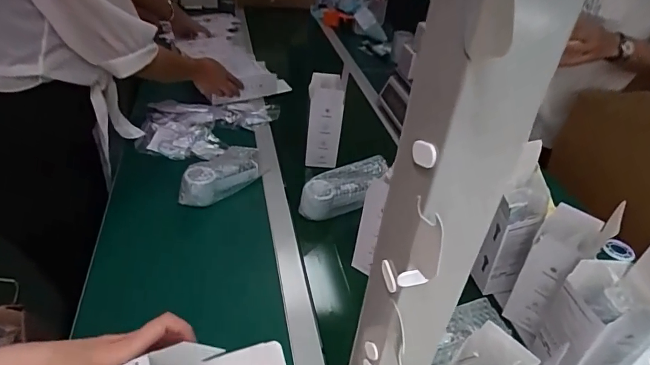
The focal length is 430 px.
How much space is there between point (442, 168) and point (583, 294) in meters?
0.481

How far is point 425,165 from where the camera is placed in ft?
0.590

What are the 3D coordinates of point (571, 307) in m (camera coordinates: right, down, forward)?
(0.302, 0.154, 0.532)

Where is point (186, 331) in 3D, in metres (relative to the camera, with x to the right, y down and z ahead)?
(-0.126, 0.136, 0.395)

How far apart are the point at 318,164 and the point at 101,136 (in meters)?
0.452

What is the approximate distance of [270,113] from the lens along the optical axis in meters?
1.114

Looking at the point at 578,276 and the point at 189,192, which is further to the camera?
the point at 189,192

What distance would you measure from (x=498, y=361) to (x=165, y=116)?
0.899 meters

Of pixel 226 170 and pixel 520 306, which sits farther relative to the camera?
pixel 226 170

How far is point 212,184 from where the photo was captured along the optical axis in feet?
2.659

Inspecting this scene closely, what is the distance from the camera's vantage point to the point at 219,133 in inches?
41.11

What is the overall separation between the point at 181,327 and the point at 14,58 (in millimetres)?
585

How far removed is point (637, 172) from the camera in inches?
49.72

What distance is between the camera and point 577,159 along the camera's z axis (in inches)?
50.29

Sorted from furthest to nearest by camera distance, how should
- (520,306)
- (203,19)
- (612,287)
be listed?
(203,19), (520,306), (612,287)

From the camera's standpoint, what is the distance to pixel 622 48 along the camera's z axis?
87.2 cm

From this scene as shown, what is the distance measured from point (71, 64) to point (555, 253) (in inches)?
32.74

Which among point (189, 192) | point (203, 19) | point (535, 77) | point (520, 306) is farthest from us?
point (203, 19)

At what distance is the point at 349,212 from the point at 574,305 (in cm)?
43.1

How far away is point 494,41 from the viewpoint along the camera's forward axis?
0.482ft

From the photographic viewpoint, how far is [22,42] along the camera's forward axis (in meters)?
0.680

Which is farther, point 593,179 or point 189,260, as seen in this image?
point 593,179

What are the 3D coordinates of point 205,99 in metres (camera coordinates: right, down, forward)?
(-0.320, -0.223, 1.162)
